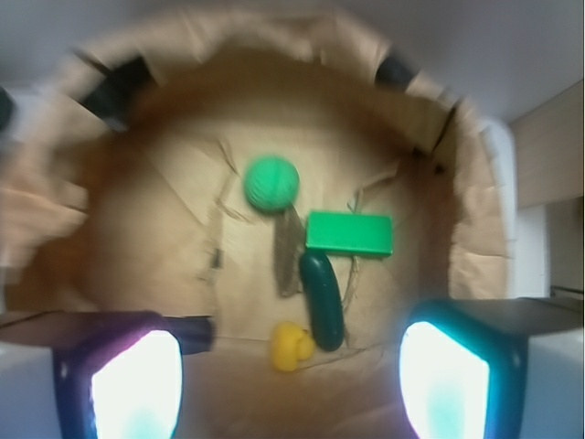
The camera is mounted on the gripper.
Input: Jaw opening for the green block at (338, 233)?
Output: 2.8 centimeters
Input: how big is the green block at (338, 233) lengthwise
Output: 6.1 centimeters
